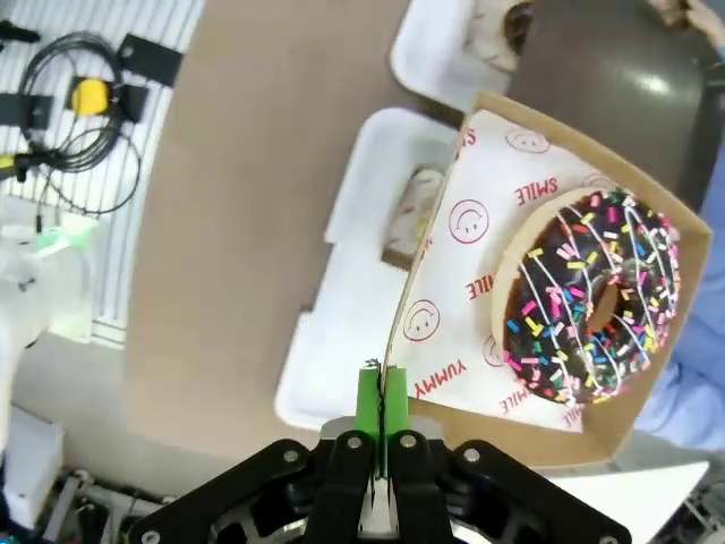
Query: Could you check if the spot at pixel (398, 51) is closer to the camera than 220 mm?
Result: no
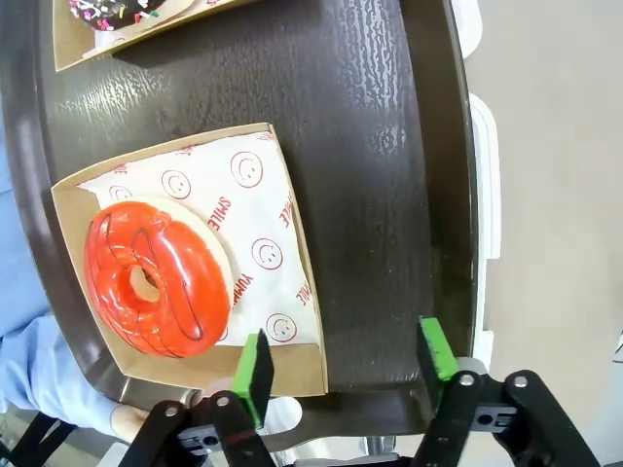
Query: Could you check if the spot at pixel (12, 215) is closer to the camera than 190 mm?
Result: no
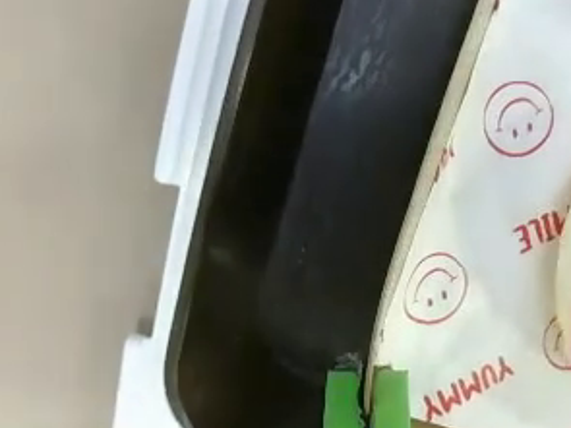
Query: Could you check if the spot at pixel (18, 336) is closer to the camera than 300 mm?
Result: no
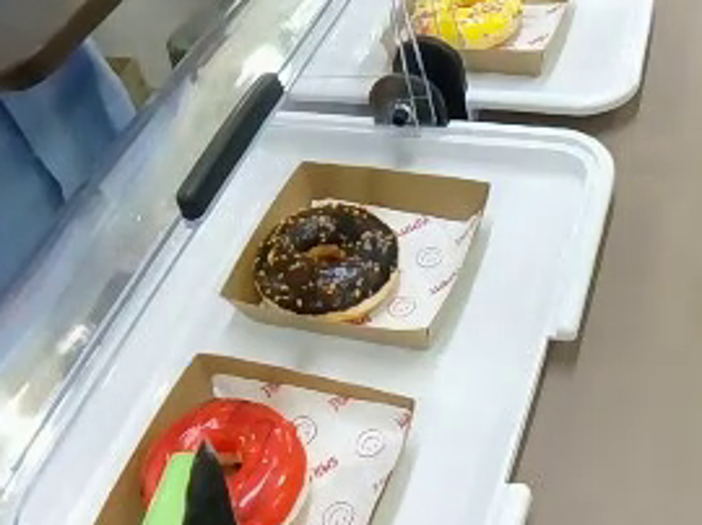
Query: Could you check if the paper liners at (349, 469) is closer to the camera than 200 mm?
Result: no
